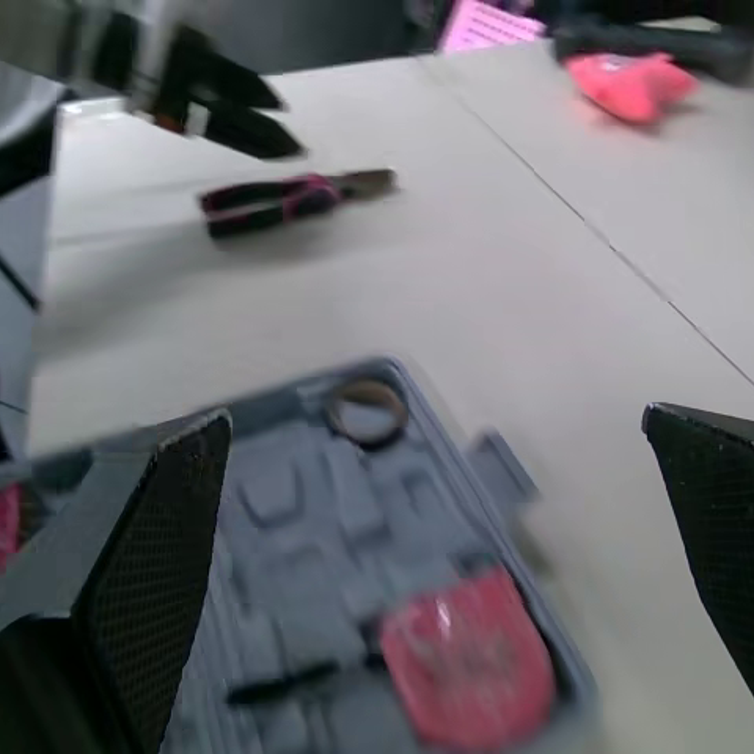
Next: overall length of the pliers. Give it in centimetres. Number only.
15.3

depth from camera for the pliers
Give it in centimetres. Number only.
46.5

Estimate depth: the case. Give it in centimetres. Number only.
24.5

